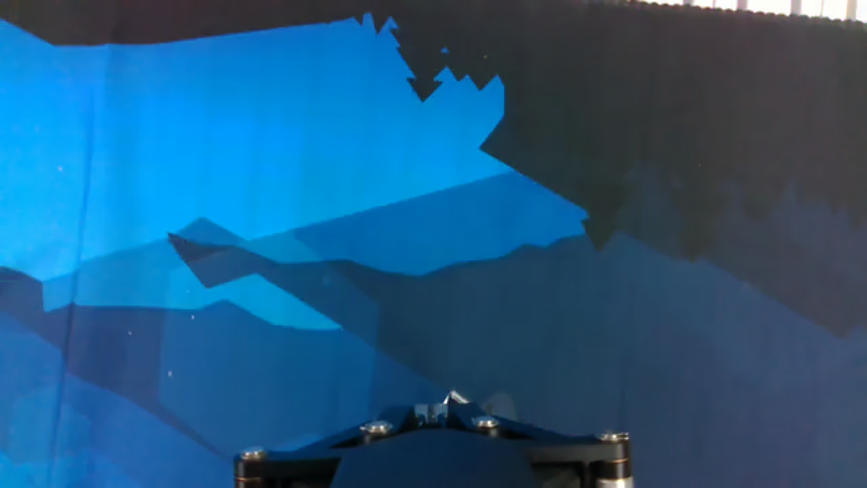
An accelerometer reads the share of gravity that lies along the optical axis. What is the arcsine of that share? around 87°
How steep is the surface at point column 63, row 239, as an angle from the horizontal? around 0°
